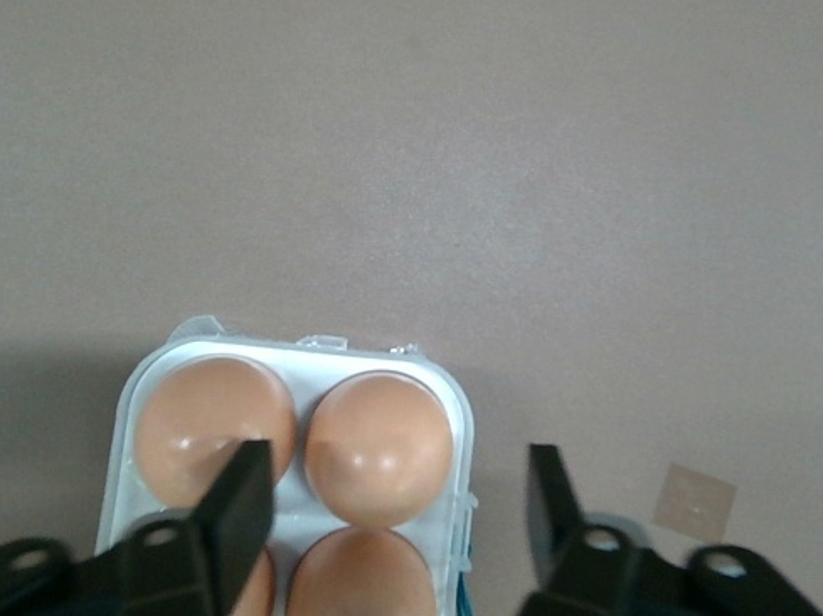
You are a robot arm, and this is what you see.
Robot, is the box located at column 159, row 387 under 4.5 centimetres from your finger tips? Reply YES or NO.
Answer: NO
